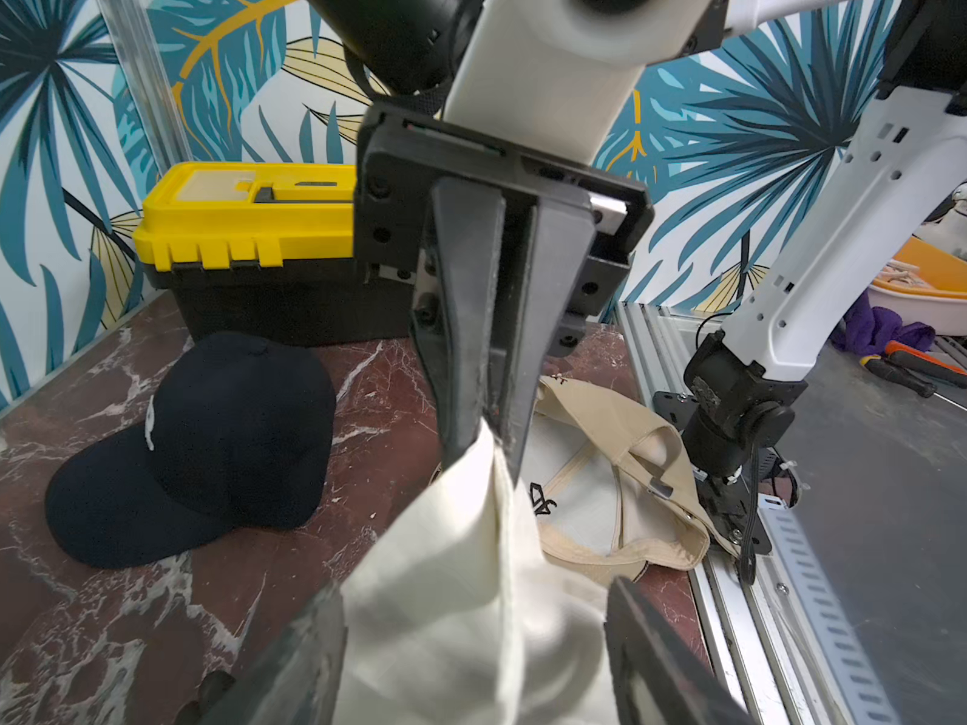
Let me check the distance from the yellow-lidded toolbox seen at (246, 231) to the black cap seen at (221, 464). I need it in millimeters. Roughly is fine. Roughly 237 mm
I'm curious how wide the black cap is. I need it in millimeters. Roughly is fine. Roughly 142 mm
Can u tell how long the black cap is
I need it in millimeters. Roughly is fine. Roughly 247 mm
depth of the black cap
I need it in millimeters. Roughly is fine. Roughly 331 mm
